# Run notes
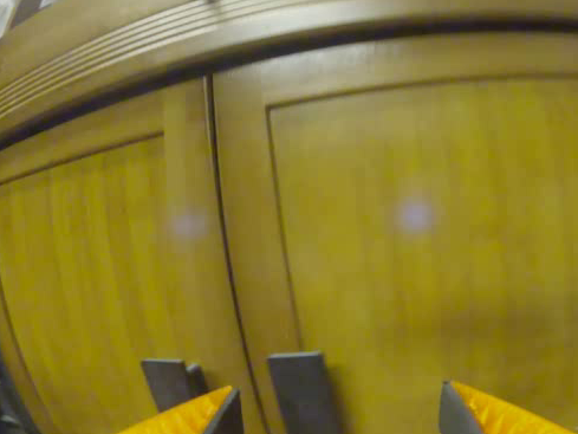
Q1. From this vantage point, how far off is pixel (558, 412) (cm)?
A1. 18.8 centimetres

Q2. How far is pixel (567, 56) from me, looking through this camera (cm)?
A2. 17.7 centimetres

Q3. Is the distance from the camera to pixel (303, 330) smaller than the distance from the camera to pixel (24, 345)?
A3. yep

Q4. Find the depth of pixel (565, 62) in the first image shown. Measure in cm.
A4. 17.8 centimetres

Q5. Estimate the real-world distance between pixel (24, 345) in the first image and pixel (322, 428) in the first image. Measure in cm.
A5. 29.7 centimetres

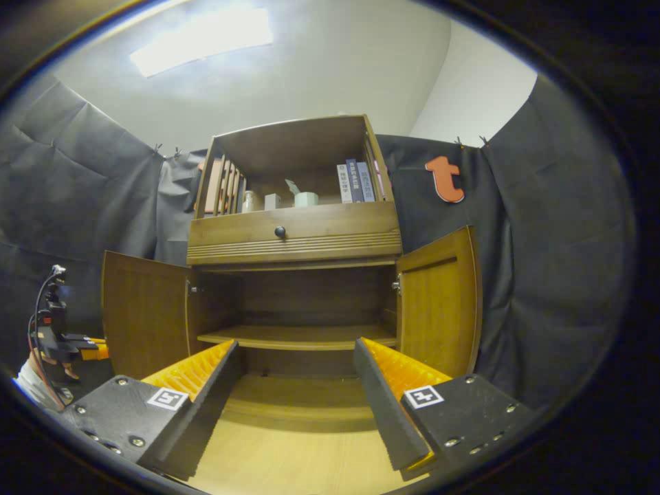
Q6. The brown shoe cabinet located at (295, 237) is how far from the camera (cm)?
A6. 49.0 centimetres

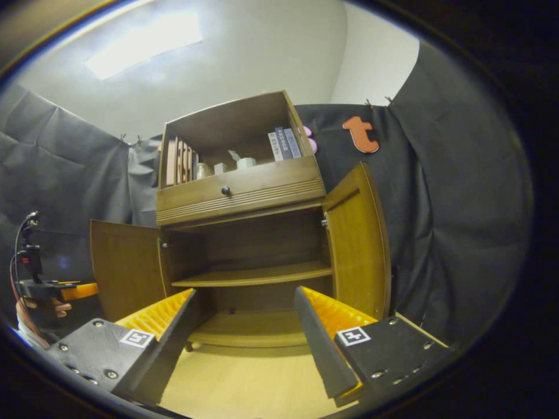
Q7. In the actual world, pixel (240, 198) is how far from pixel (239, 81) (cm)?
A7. 180.0 centimetres

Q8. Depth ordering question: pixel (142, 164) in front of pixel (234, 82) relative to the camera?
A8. yep

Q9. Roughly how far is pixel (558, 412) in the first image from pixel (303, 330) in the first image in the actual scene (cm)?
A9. 20.4 centimetres

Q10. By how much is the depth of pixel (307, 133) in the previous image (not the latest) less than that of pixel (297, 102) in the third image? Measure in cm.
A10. 127.4 centimetres

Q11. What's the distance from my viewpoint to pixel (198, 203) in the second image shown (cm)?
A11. 54.4 centimetres

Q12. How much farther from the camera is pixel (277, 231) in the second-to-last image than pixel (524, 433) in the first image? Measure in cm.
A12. 39.7 centimetres

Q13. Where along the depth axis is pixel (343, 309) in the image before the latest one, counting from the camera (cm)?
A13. 80.9 centimetres

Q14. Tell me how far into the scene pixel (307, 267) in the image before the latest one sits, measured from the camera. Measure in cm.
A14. 48.7 centimetres

